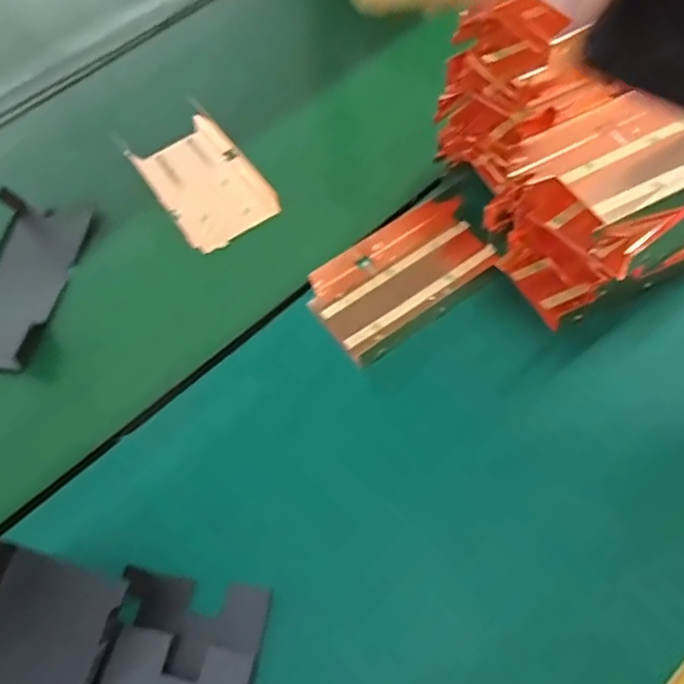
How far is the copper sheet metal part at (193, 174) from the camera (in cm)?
55.7
